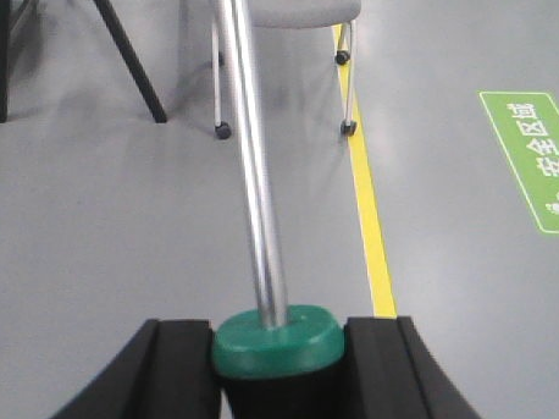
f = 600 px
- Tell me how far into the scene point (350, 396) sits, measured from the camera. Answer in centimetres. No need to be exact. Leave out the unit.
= 10
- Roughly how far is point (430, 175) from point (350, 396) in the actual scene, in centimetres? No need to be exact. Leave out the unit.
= 183
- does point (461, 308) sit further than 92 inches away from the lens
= no
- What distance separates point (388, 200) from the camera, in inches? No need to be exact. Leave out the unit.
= 70
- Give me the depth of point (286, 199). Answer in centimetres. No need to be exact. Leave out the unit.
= 176
